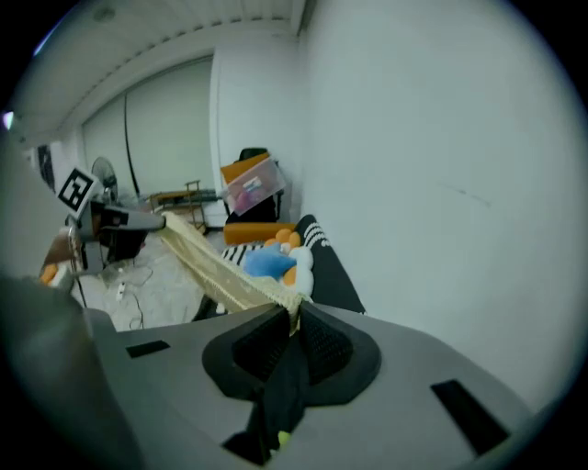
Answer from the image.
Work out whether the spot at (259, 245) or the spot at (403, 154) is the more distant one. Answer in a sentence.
Given the spot at (259, 245) and the spot at (403, 154), the farther one from the lens is the spot at (259, 245).
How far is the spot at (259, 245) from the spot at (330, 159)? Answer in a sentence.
The estimated distance from the spot at (330, 159) to the spot at (259, 245) is 75.2 centimeters.
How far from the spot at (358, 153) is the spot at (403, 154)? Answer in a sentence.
The spot at (358, 153) lies at a distance from the spot at (403, 154) of about 19.2 centimeters.
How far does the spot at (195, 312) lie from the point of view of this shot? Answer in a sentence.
The camera is separated from the spot at (195, 312) by 86.2 centimeters.
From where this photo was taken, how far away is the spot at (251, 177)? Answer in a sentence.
Seen from the camera, the spot at (251, 177) lies at a depth of 111.5 centimeters.
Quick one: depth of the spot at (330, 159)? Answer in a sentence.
From the lens, the spot at (330, 159) is about 64.2 centimeters away.
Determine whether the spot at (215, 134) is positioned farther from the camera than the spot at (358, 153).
Yes
